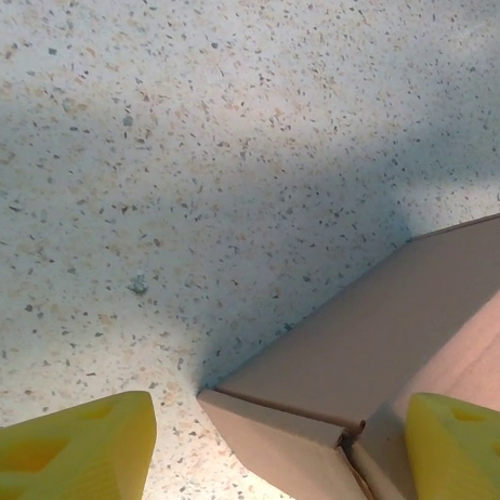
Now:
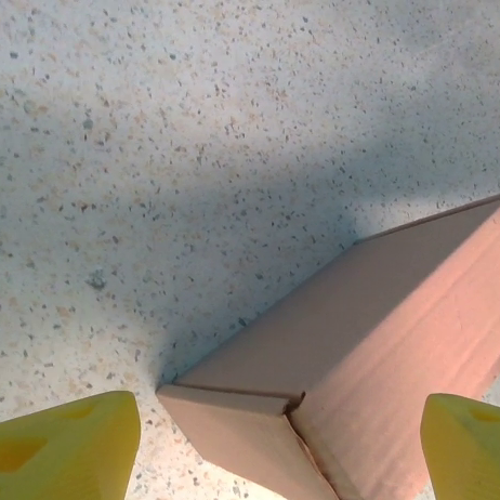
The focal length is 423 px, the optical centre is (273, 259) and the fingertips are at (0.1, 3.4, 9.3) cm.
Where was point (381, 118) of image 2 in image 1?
[437, 103]
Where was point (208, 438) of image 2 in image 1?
[252, 451]
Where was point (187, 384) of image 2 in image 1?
[229, 392]
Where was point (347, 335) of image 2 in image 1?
[411, 356]
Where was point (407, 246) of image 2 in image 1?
[472, 248]
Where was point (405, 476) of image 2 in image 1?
out of view
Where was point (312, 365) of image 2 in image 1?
[372, 391]
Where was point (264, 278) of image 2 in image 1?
[312, 280]
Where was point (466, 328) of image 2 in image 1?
out of view
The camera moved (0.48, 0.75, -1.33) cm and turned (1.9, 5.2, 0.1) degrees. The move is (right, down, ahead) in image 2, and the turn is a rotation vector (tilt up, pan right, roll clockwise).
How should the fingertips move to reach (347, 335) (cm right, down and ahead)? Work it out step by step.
In image 1: (411, 356)
Lens distortion: small
Corrected for the turn = (411, 356) rotated by (-1.9, -5.2, -0.1) degrees = (371, 368)
Disparity in y = 368 - 335 = 33 px
Pixels from centre = 368 - 259 = 109 px
Depth = (focal length * move down - pixels from centre * move ahead) / disparity = (423 * 0.75 - 109 * (-1.33)) / 33 = (317.25 - (-144.97)) / 33 = 462.22 / 33 = 14.0 cm
Right of the camera = (x - centre x) * depth / focal length = (347 - 273) * 14.0 / 423 = 2.4 cm
Down from the camera = (y - centre y) * depth / focal length = (335 - 259) * 14.0 / 423 = 2.5 cm
From the fingertips = (right, down, depth) - fingertips = (2.4, 2.5, 14.0) - (0.1, 3.4, 9.3) = (2.3, -0.9, 4.7) cm
Between the fingers? no
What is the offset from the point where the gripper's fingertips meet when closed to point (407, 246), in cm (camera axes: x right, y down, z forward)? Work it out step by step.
In image 1: (472, 248)
Lens distortion: small
Corrected for the turn = (472, 248) rotated by (-1.9, -5.2, -0.1) degrees = (427, 262)
Disparity in x = 427 - 407 = 20 px
Pixels from centre = 427 - 273 = 154 px
Depth = (focal length * move right - pixels from centre * move ahead) / disparity = (423 * 0.48 - 154 * (-1.33)) / 20 = (203.04 - (-204.82)) / 20 = 407.86 / 20 = 20.4 cm
Right of the camera = (x - centre x) * depth / focal length = (407 - 273) * 20.4 / 423 = 6.5 cm
Down from the camera = (y - centre y) * depth / focal length = (246 - 259) * 20.4 / 423 = -0.6 cm
From the fingertips = (right, down, depth) - fingertips = (6.5, -0.6, 20.4) - (0.1, 3.4, 9.3) = (6.4, -4.0, 11.1) cm
Between the fingers? no
